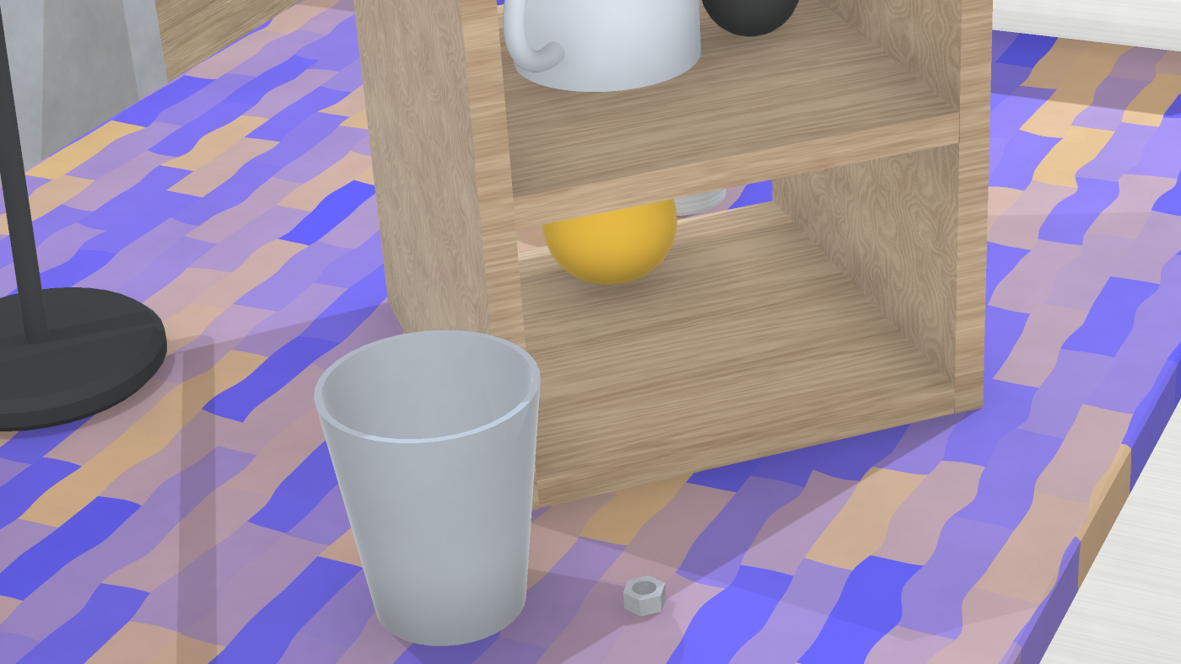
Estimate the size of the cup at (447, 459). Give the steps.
Real span: about 13.0 cm
Edge pixels: (411, 333), (498, 631)
Apparent span = sqrt((498 - 411)^2 + (631 - 333)^2) = 310 px
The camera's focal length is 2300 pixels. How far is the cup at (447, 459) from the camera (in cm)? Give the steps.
Distance = focal length * real span / apparent span = 2300 * 13.0 / 310 = 96.5 cm
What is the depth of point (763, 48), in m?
1.097
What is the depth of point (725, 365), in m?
1.114
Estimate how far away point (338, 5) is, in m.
1.636
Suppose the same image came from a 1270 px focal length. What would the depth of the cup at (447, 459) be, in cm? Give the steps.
Distance = focal length * real span / apparent span = 1270 * 13.0 / 310 = 53.3 cm
